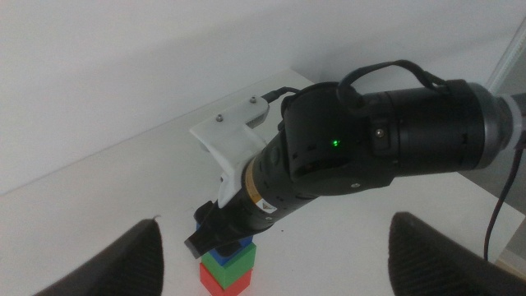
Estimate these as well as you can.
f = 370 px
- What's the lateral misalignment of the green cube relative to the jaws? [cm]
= left 4.7
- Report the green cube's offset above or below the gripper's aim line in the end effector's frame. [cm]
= down 23.1
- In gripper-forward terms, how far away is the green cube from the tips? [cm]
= 26.9
